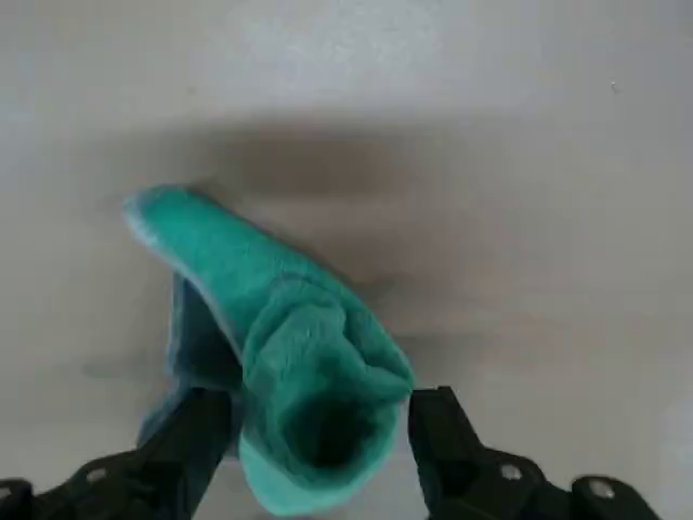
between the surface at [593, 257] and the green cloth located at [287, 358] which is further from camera The surface at [593, 257].
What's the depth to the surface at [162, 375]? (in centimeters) ~19.6 centimeters.
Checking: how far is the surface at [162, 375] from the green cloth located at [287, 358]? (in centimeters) ~10.0 centimeters.
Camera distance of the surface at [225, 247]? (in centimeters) ~15.3 centimeters.
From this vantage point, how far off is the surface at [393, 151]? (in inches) ~6.4 inches.
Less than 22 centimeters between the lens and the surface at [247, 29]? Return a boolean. True
